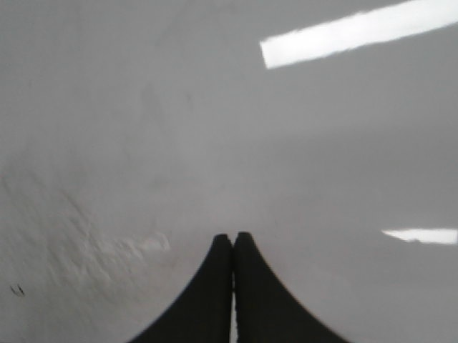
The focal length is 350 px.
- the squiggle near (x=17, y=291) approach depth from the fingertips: 16.0 cm
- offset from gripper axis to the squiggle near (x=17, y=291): 19.0 cm left, 14.7 cm down
